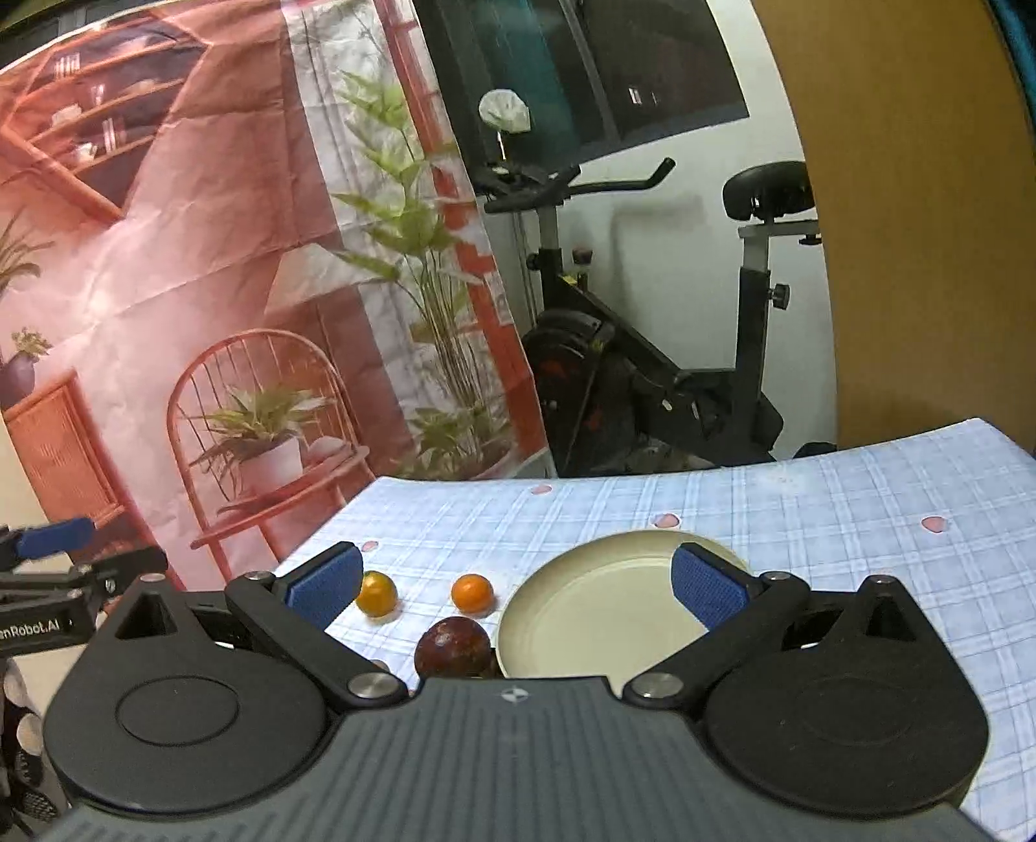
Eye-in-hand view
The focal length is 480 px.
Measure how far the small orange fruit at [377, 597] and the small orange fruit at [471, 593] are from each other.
9.5 centimeters
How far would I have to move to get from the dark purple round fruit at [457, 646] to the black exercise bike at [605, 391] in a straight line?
103.9 centimeters
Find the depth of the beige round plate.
36.1 centimeters
